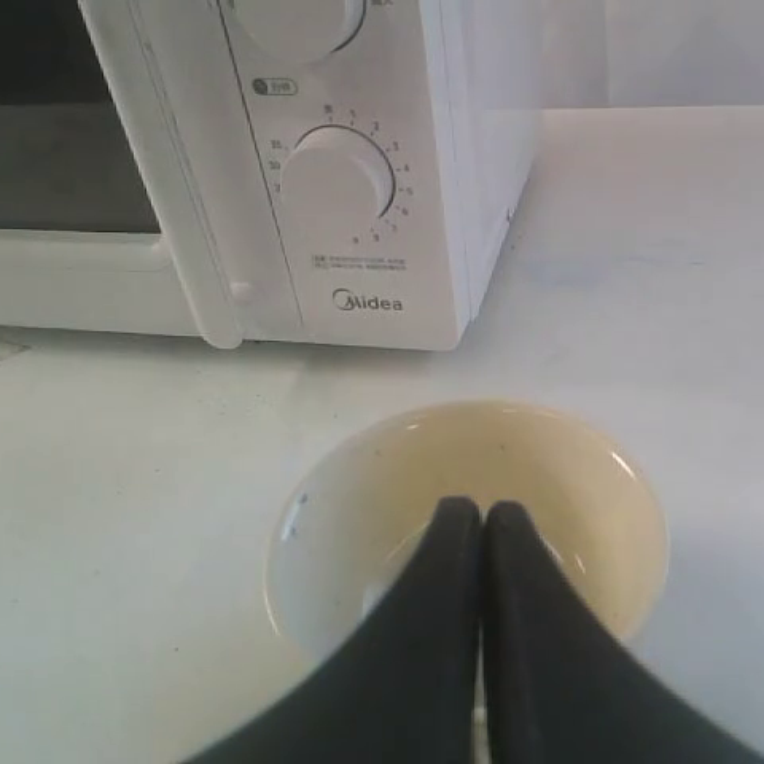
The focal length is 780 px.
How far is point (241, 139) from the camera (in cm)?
32.2
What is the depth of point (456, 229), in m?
0.358
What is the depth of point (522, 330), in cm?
42.7
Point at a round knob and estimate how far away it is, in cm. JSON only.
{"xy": [298, 31], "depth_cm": 28.0}
